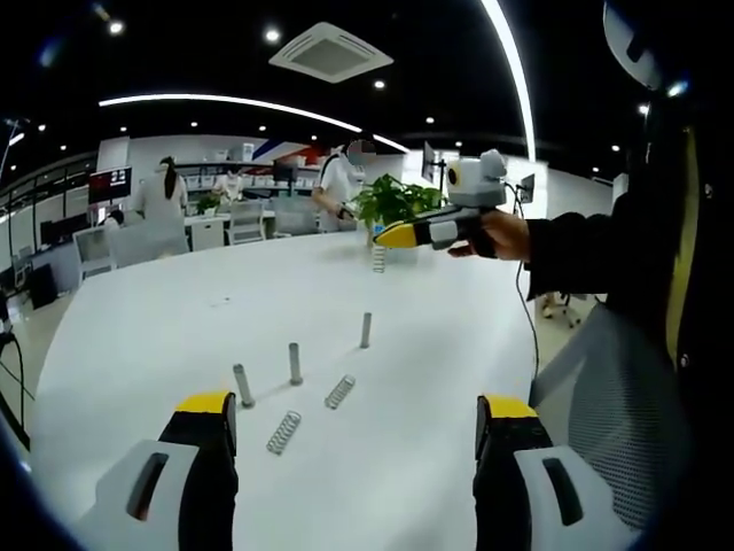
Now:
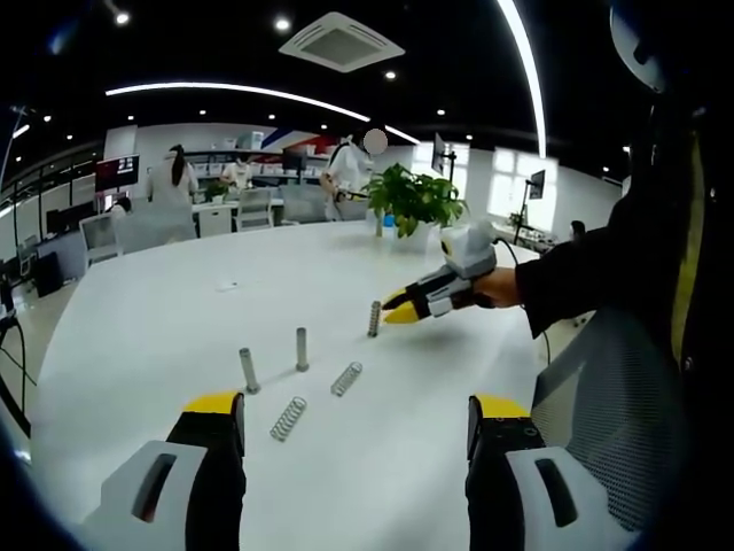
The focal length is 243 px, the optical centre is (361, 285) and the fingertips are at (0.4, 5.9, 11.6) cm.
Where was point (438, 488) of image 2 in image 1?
[442, 493]
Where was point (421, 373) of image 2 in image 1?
[416, 384]
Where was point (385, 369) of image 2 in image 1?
[380, 381]
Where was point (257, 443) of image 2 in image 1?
[254, 456]
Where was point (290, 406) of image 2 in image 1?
[285, 420]
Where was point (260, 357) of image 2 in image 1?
[254, 372]
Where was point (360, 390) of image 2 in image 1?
[355, 402]
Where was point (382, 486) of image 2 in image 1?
[380, 495]
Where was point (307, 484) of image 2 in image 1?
[304, 495]
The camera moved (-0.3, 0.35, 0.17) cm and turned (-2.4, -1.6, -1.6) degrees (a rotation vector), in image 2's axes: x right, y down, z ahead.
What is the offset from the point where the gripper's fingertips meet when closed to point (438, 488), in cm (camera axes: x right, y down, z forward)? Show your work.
In image 1: (442, 493)
Lens distortion: too large to triangulate
Depth by eye ≈ 15.0 cm
Right of the camera ≈ 6.8 cm
Down from the camera ≈ 17.9 cm
Offset = (right, down, depth) − fingertips = (6.8, 17.9, 15.0) − (0.4, 5.9, 11.6) = (6.4, 12.0, 3.4) cm
Is that point where the fingertips would close? no
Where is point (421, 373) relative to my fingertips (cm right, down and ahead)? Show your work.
In image 1: (416, 384)
Lens distortion: small
Without the rotation = (416, 384) rotated by (2.4, 1.6, 1.6) degrees = (420, 374)
Disparity in x = 420 − 421 = -1 px, too small to triangulate
Depth by eye ≈ 30.0 cm
Right of the camera ≈ 8.0 cm
Down from the camera ≈ 11.6 cm
Offset = (right, down, depth) − fingertips = (8.0, 11.6, 30.0) − (0.4, 5.9, 11.6) = (7.6, 5.7, 18.4) cm
Is that point where the fingertips would close? no
